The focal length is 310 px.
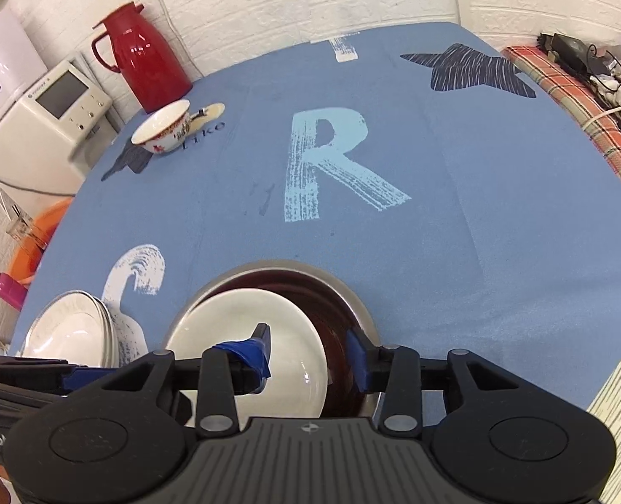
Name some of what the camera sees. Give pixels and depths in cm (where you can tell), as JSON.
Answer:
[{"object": "red thermos", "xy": [143, 57], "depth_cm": 54.1}, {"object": "white bowl", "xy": [226, 318], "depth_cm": 17.0}, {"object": "dark brown bowl", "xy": [312, 289], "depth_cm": 18.0}, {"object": "small red-patterned bowl", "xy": [162, 128]}, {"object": "steel bowl", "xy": [354, 301]}]

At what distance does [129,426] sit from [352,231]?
0.756 ft

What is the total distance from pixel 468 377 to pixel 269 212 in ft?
0.840

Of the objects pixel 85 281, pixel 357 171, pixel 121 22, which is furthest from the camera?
pixel 121 22

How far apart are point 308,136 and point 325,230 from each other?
0.503 feet

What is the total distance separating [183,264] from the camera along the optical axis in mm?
298

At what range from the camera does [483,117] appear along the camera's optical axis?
0.986ft

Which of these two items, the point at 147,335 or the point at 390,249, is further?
the point at 147,335

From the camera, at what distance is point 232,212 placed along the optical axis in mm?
320

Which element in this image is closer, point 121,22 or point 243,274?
point 243,274

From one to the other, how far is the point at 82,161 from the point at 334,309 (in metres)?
0.845

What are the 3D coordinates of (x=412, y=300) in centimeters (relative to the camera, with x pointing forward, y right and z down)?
(21.1, 7.2, 3.4)

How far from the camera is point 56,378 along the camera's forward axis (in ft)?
0.414

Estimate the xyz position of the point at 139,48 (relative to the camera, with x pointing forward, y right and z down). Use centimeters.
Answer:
(52.4, -39.0, -46.5)

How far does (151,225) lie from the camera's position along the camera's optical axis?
357 mm

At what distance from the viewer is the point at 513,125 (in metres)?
0.280

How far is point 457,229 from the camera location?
23.2 centimetres

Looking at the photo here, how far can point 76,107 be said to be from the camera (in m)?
0.580
